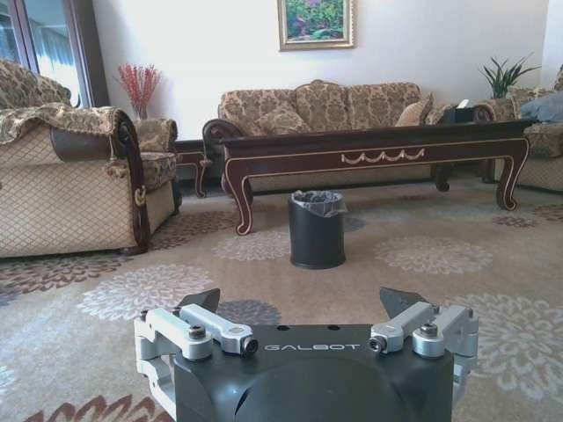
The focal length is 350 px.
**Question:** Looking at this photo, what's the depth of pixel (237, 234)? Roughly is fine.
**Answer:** Pixel (237, 234) sits about 1.9 metres away.

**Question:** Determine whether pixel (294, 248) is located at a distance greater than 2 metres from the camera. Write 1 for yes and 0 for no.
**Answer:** 0

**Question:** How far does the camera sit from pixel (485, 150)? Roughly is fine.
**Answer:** 1.9 metres, roughly.

